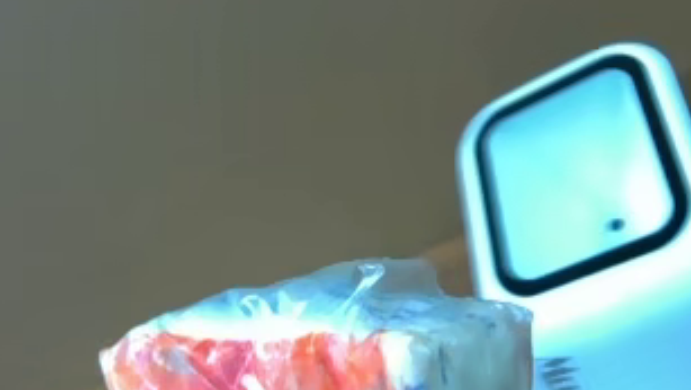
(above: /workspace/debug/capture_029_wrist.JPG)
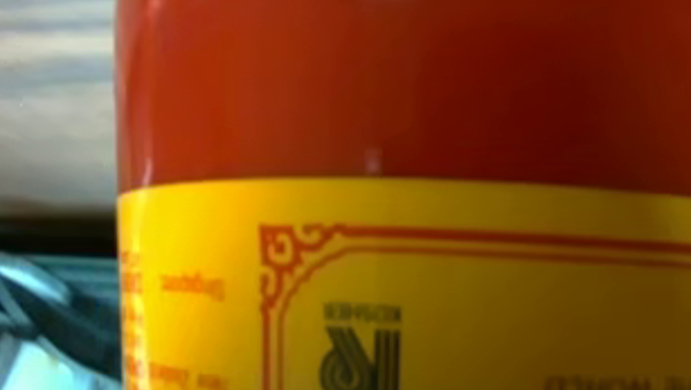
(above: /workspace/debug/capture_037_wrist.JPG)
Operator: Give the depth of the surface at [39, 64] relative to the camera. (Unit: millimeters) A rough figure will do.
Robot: 213
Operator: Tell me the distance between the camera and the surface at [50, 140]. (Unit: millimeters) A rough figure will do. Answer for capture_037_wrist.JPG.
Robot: 256
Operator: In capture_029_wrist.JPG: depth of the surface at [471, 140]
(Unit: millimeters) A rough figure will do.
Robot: 308
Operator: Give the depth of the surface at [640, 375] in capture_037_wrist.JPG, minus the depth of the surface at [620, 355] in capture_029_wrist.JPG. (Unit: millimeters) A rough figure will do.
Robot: -185
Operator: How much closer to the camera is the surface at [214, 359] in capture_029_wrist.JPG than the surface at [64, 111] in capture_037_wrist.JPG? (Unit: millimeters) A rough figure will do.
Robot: 121
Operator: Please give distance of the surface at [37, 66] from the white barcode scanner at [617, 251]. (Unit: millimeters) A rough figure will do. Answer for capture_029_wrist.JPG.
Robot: 315
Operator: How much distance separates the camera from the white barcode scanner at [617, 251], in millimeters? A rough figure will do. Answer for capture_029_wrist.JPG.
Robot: 239
